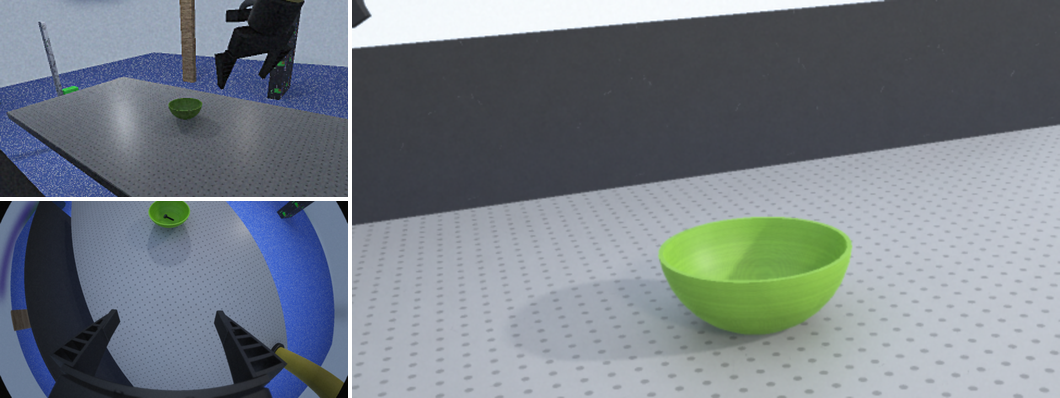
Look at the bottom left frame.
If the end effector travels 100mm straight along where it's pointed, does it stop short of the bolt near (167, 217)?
Yes.
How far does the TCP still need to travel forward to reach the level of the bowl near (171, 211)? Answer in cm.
30.9cm.
